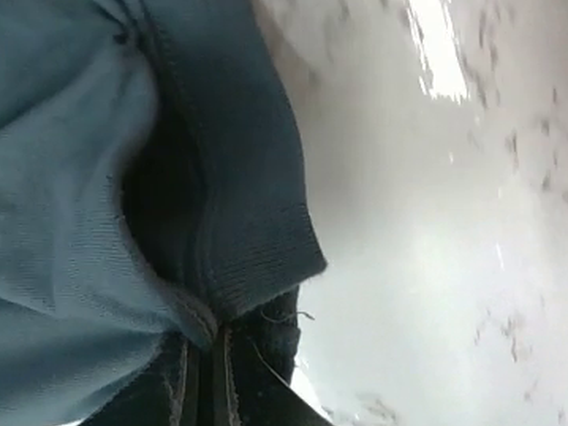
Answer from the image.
which is nearer, the spot at x=184, y=422 or the spot at x=306, y=216
The spot at x=184, y=422
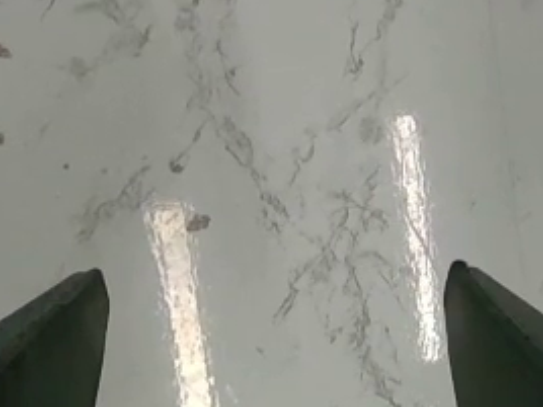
which is nearer, the spot at x=533, y=363 or the spot at x=49, y=268
The spot at x=533, y=363
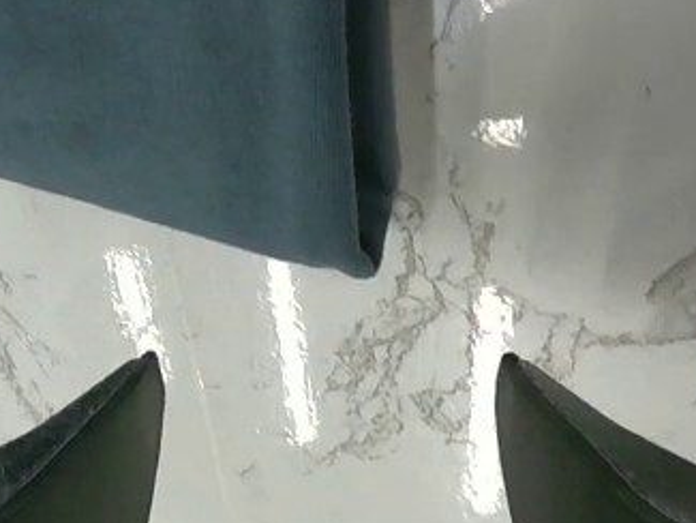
which is nearer, the spot at x=416, y=245 or the spot at x=536, y=18
The spot at x=536, y=18
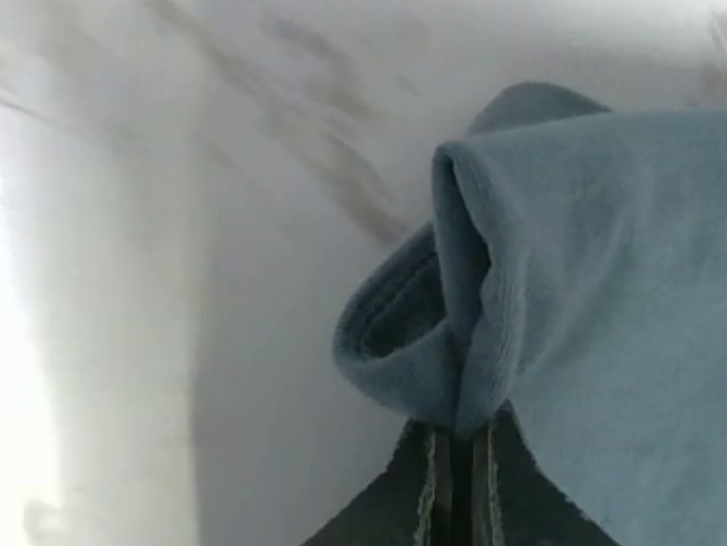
which is nearer, the spot at x=20, y=349 or the spot at x=706, y=461
The spot at x=20, y=349
